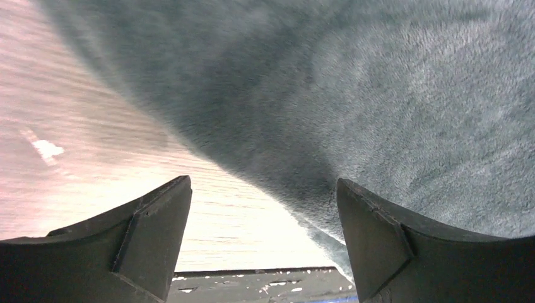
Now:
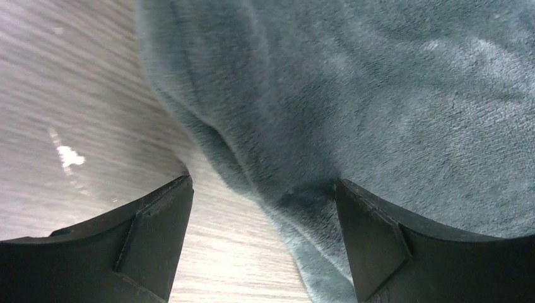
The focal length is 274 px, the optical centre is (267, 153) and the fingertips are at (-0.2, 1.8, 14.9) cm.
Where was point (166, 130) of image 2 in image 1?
[124, 113]
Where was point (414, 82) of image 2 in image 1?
[358, 21]
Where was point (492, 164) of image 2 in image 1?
[459, 96]
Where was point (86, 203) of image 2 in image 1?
[76, 186]
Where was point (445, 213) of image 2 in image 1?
[421, 155]
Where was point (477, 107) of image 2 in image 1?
[435, 36]
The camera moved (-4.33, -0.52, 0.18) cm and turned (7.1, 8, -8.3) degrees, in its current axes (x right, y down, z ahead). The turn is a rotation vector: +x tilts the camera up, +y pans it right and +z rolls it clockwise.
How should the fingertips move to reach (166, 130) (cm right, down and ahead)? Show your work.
Match in image 1: (124, 113)
Lens distortion: small
Without the rotation = (124, 113) rotated by (-7.1, -8, 8.3) degrees = (80, 121)
Parallax in x = 80 − 166 = -86 px
Pixels from centre = 80 − 267 = -187 px
Depth = (focal length × move right − pixels from centre × move ahead) ÷ parallax = (274 × (-4.33) − (-187) × 0.18) ÷ (-86) = (-1186.42 − (-33.66)) ÷ (-86) = -1152.76 ÷ (-86) = 13.4 cm
Right of the camera = (x − centre x) × depth ÷ focal length = (166 − 267) × 13.4 ÷ 274 = -4.9 cm
Down from the camera = (y − centre y) × depth ÷ focal length = (130 − 153) × 13.4 ÷ 274 = -1.1 cm
Offset = (right, down, depth) − fingertips = (-4.9, -1.1, 13.4) − (-0.2, 1.8, 14.9) = (-4.7, -2.9, -1.5) cm
Between the fingers? no
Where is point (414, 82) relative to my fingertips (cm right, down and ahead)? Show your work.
Match in image 1: (358, 21)
Lens distortion: small
Without the rotation = (358, 21) rotated by (-7.1, -8, 8.3) degrees = (328, 75)
Parallax in x = 328 − 414 = -86 px
Pixels from centre = 328 − 267 = 61 px
Depth = (focal length × move right − pixels from centre × move ahead) ÷ parallax = (274 × (-4.33) − 61 × 0.18) ÷ (-86) = (-1186.42 − 10.98) ÷ (-86) = -1197.4 ÷ (-86) = 13.9 cm
Right of the camera = (x − centre x) × depth ÷ focal length = (414 − 267) × 13.9 ÷ 274 = 7.5 cm
Down from the camera = (y − centre y) × depth ÷ focal length = (82 − 153) × 13.9 ÷ 274 = -3.6 cm
Offset = (right, down, depth) − fingertips = (7.5, -3.6, 13.9) − (-0.2, 1.8, 14.9) = (7.7, -5.4, -1.0) cm
Between the fingers? no
